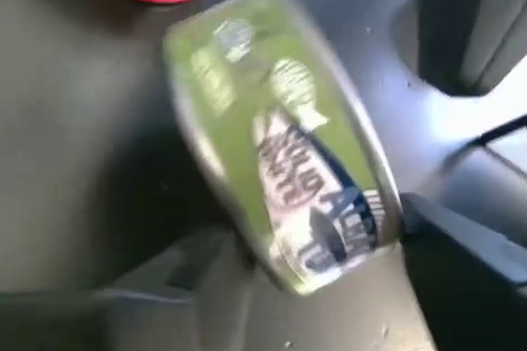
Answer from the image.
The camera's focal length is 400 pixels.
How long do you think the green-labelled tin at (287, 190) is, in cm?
6.3
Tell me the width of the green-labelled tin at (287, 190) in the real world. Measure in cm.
3.4
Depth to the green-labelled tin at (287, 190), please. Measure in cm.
7.7
